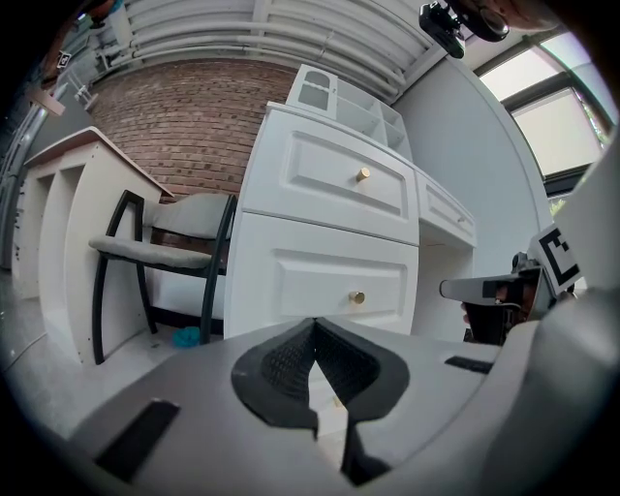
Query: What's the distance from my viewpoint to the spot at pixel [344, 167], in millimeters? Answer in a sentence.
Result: The spot at pixel [344, 167] has a depth from the camera of 253 mm.
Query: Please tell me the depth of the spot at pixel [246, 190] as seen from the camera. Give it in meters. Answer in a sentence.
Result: The spot at pixel [246, 190] is at a depth of 0.20 m.
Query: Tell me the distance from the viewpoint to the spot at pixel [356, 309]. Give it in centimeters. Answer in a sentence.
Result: The spot at pixel [356, 309] has a depth from the camera of 24 cm.
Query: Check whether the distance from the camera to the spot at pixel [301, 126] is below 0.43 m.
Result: Yep
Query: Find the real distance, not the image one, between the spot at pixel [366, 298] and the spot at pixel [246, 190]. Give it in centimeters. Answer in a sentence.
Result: The Euclidean distance from the spot at pixel [366, 298] to the spot at pixel [246, 190] measures 27 cm.
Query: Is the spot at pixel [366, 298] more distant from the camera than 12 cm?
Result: Yep
